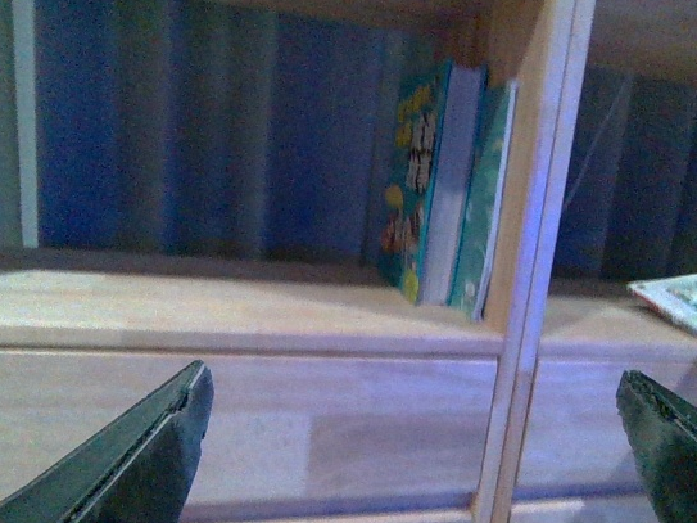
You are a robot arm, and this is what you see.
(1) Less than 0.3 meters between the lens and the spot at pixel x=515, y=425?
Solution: no
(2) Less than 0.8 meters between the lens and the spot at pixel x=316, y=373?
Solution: yes
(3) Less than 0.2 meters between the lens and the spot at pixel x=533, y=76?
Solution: no
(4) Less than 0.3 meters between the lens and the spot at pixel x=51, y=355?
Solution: no
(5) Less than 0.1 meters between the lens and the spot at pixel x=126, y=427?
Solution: yes
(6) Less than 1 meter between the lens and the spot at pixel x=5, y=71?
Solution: yes
